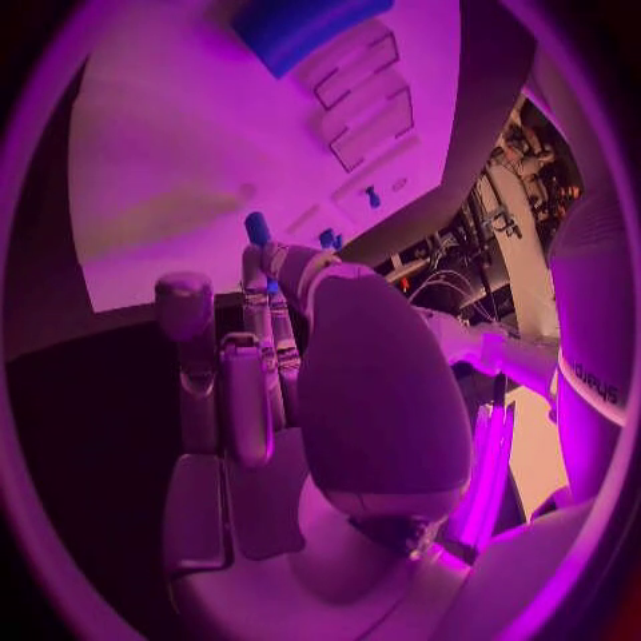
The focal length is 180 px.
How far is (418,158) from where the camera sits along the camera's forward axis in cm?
16.6

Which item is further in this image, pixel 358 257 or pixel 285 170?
pixel 358 257

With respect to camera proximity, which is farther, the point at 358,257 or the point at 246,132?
the point at 358,257

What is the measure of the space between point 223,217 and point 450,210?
0.577 m

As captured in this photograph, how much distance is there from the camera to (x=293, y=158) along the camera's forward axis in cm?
12.3

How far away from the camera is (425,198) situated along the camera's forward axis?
0.926 ft

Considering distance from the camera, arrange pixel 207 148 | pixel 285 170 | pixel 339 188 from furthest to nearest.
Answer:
1. pixel 339 188
2. pixel 285 170
3. pixel 207 148

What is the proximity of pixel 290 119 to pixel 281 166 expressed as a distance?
0.120 ft

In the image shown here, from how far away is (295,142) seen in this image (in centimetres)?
11.0

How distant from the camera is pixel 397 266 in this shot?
1.485m

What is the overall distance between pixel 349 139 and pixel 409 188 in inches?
7.10

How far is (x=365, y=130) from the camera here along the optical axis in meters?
0.101

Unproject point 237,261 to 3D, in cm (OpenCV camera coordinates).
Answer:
(-10.7, -6.4, 22.4)

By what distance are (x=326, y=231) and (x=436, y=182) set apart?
21.2 cm

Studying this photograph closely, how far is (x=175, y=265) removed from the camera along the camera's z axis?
0.159 meters

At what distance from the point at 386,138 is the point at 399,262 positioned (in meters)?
1.535

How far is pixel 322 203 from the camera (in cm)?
19.4

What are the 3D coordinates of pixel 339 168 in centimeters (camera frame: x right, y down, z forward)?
(2.4, -12.0, 15.3)

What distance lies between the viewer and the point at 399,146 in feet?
0.461

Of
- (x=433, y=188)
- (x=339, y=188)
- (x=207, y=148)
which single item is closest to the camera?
(x=207, y=148)

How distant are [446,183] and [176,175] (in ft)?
1.317

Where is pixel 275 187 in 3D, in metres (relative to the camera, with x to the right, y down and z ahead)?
(-0.036, -0.097, 0.144)

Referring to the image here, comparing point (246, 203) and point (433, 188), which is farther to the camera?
point (433, 188)
